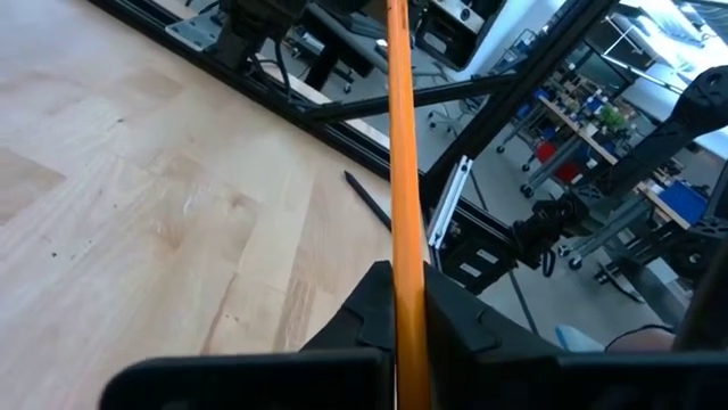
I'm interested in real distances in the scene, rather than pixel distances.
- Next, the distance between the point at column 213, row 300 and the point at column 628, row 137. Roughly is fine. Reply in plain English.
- A string stretched from the point at column 213, row 300 to the point at column 628, row 137 would measure 442 cm.
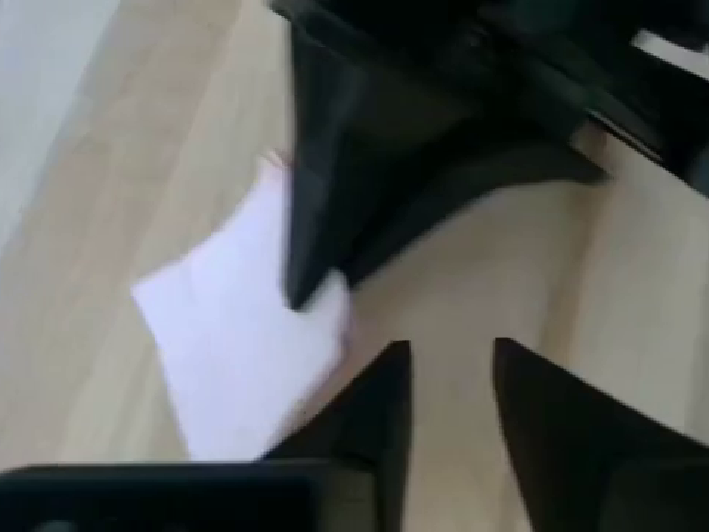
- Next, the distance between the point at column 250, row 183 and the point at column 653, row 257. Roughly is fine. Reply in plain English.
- A string stretched from the point at column 250, row 183 to the point at column 653, row 257 would measure 14 cm.
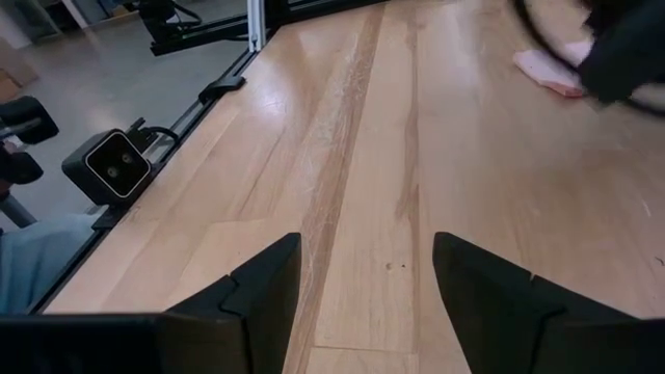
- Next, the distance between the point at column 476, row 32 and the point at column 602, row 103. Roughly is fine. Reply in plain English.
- A string stretched from the point at column 476, row 32 to the point at column 602, row 103 would measure 26 cm.
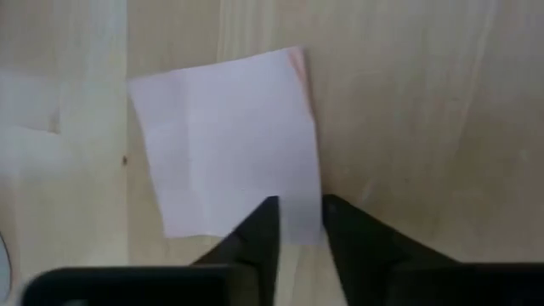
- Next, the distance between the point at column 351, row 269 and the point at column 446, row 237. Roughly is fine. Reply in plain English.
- A string stretched from the point at column 351, row 269 to the point at column 446, row 237 would measure 4 cm.
